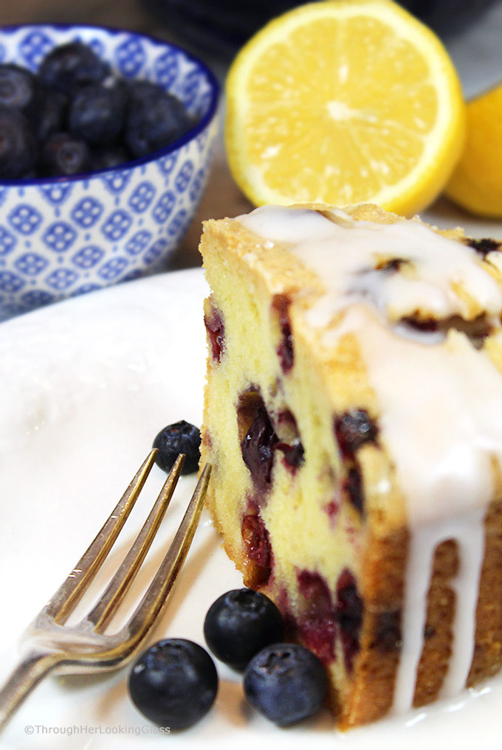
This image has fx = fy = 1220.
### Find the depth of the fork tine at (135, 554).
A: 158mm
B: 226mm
B

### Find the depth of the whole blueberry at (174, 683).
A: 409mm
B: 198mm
B

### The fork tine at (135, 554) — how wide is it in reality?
3mm

